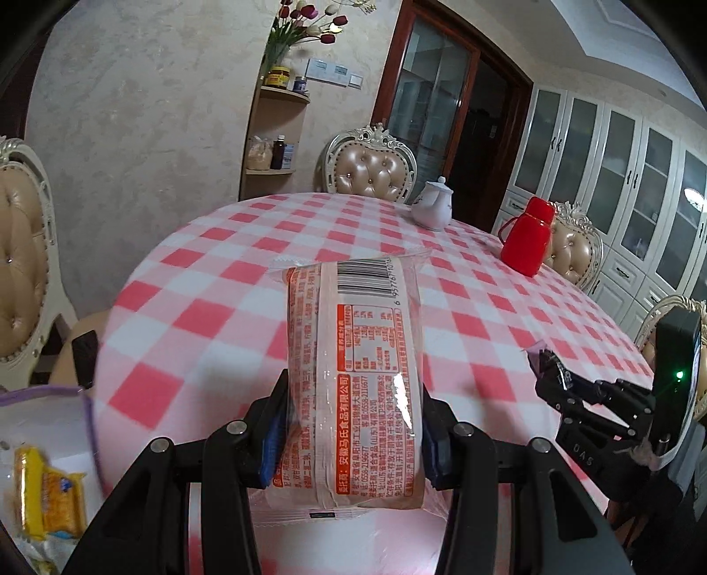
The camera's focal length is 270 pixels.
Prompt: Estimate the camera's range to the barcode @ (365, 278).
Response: The distance between the camera and the barcode @ (365, 278) comes out to 11.4 cm.

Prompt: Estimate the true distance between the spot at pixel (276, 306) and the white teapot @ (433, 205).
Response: The real-world distance between the spot at pixel (276, 306) and the white teapot @ (433, 205) is approximately 59.4 cm.

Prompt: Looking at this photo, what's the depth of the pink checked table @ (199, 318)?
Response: Along the camera's viewing axis, the pink checked table @ (199, 318) is 26.1 cm out.

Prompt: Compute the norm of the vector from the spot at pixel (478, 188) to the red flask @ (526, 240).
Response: The actual distance between the spot at pixel (478, 188) and the red flask @ (526, 240) is close to 207.1 cm.

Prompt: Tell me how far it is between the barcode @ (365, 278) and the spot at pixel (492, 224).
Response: The barcode @ (365, 278) and the spot at pixel (492, 224) are 262.3 cm apart.

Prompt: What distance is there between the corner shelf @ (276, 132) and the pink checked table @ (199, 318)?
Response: The distance from the corner shelf @ (276, 132) to the pink checked table @ (199, 318) is 120.1 cm.

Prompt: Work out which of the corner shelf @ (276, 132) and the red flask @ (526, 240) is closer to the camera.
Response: Comparing the corner shelf @ (276, 132) and the red flask @ (526, 240), the smaller distance from the camera belongs to the red flask.

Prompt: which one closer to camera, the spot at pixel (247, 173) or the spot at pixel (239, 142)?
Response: Of the spot at pixel (239, 142) and the spot at pixel (247, 173), the one nearer the lens is the spot at pixel (239, 142).

